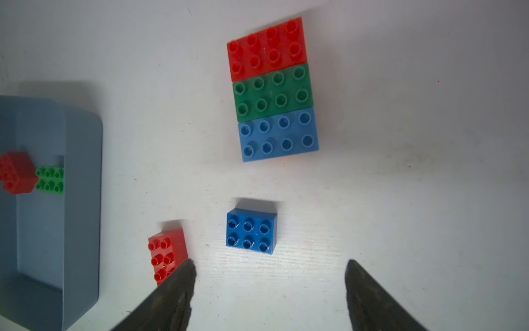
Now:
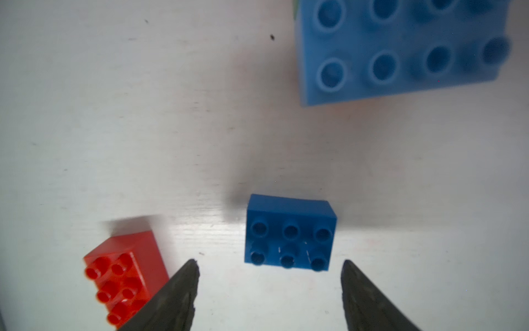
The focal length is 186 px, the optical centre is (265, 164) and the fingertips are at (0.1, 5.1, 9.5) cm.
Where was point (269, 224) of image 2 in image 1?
[236, 221]
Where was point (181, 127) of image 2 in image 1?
[201, 171]
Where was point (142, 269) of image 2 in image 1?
[174, 249]
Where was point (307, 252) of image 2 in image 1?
[257, 240]
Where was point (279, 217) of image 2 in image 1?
[242, 218]
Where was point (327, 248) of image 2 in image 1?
[267, 238]
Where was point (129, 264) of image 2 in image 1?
[169, 244]
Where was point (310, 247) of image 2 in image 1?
[258, 237]
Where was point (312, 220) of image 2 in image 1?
[259, 220]
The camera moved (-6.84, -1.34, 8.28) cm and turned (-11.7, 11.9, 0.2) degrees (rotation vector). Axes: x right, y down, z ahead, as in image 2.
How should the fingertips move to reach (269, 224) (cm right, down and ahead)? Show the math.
Match in image 1: (236, 221)
Lens distortion: small
Corrected for the turn = (236, 221) rotated by (11.7, -11.9, -0.2) degrees = (197, 183)
Disparity in x = 197 - 269 = -72 px
Pixels from centre = 197 - 265 = -68 px
Depth = (focal length * move right - pixels from centre * move ahead) / disparity = (186 * (-6.84) - (-68) * 8.28) / (-72) = (-1272.24 - (-563.04)) / (-72) = -709.2 / (-72) = 9.9 cm
Right of the camera ~ 0.2 cm
Down from the camera ~ 3.0 cm
Offset = (right, down, depth) - fingertips = (0.2, 3.0, 9.9) - (0.1, 5.1, 9.5) = (0.1, -2.1, 0.4) cm
Between the fingers? maybe
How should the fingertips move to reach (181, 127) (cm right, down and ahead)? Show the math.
Match in image 1: (201, 171)
Lens distortion: small
Corrected for the turn = (201, 171) rotated by (11.7, -11.9, -0.2) degrees = (152, 132)
Disparity in x = 152 - 181 = -29 px
Pixels from centre = 152 - 265 = -113 px
Depth = (focal length * move right - pixels from centre * move ahead) / disparity = (186 * (-6.84) - (-113) * 8.28) / (-29) = (-1272.24 - (-935.64)) / (-29) = -336.6 / (-29) = 11.6 cm
Right of the camera ~ -5.2 cm
Down from the camera ~ -2.1 cm
Offset = (right, down, depth) - fingertips = (-5.2, -2.1, 11.6) - (0.1, 5.1, 9.5) = (-5.3, -7.2, 2.1) cm
Between the fingers? no
